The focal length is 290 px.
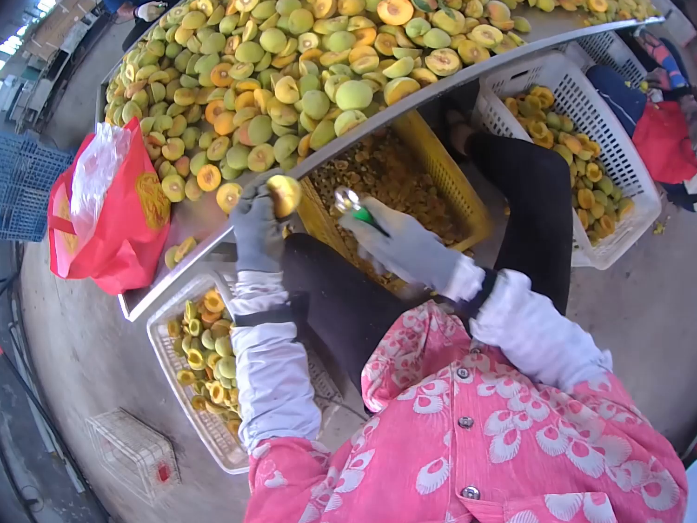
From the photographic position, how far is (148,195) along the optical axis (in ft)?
1.467

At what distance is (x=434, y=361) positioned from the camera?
40.1 cm

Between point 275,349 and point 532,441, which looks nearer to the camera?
point 532,441

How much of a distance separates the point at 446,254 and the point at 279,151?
0.335 meters

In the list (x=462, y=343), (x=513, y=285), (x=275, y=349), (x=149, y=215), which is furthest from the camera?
(x=149, y=215)

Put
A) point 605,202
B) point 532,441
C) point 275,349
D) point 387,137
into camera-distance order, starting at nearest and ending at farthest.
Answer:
point 532,441, point 275,349, point 605,202, point 387,137

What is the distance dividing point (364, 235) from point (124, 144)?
0.514 m

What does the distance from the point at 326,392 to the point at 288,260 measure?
503mm

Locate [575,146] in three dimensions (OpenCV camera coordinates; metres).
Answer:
(0.602, -0.311, 0.539)

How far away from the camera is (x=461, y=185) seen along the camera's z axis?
566mm

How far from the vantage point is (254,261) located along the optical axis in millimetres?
352

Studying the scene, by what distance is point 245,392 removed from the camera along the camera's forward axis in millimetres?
314

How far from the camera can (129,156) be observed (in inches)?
14.82

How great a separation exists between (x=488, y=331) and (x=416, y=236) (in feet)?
0.454

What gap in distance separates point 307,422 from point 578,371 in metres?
0.326

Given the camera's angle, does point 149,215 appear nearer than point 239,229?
No

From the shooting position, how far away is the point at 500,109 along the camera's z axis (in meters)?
0.527

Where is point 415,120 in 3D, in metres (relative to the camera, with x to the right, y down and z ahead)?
(0.150, -0.320, 0.581)

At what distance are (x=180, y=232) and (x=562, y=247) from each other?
784 millimetres

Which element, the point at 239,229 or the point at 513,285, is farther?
the point at 239,229

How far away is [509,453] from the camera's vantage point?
161 mm

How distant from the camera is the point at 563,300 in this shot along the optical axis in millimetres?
420

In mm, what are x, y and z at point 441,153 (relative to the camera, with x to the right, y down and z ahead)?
(205, -240, 582)
